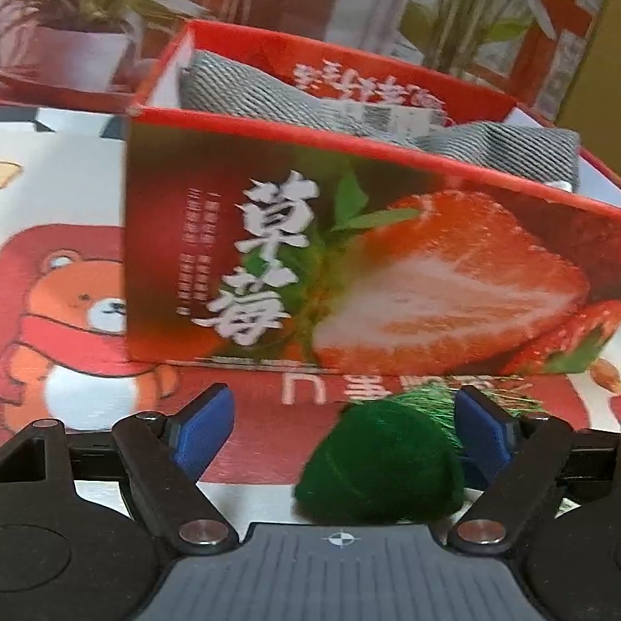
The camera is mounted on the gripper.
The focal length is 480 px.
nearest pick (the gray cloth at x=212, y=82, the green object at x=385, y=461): The green object.
